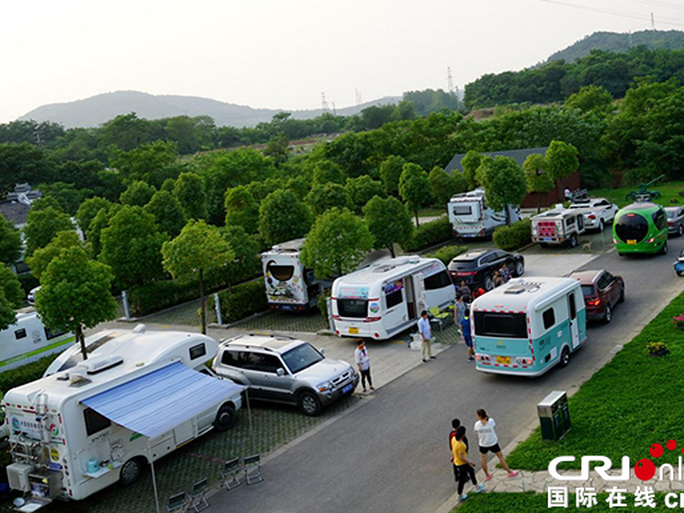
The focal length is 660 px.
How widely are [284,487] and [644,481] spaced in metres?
6.26

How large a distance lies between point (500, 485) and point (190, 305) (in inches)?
831

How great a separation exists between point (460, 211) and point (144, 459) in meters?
24.8

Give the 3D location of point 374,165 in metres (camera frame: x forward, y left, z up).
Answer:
(60.42, -2.92, 8.25)

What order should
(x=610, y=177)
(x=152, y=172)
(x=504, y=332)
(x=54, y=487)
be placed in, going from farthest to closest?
(x=152, y=172) > (x=610, y=177) > (x=504, y=332) > (x=54, y=487)

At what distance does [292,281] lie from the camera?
83.3 feet

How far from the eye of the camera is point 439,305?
22.3 metres

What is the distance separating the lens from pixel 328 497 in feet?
38.6

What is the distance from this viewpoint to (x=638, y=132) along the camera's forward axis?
53.8m

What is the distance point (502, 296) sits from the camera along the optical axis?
1630cm

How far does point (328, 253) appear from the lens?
76.6 feet

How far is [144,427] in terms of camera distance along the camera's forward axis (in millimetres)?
11993

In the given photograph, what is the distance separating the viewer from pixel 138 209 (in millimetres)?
28769

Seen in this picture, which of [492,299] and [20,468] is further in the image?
[492,299]

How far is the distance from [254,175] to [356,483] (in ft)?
149

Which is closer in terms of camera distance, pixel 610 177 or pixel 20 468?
pixel 20 468

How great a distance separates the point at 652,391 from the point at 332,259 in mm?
12183

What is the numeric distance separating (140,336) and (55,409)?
4151 mm

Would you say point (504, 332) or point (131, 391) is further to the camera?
point (504, 332)

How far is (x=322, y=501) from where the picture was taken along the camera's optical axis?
1168 cm

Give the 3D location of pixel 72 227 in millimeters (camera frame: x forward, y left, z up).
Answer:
(37806, 15253, 1660)

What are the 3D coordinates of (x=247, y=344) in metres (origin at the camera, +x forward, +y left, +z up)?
(17.40, 2.48, -2.30)

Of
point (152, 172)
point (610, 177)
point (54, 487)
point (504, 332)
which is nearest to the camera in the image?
point (54, 487)
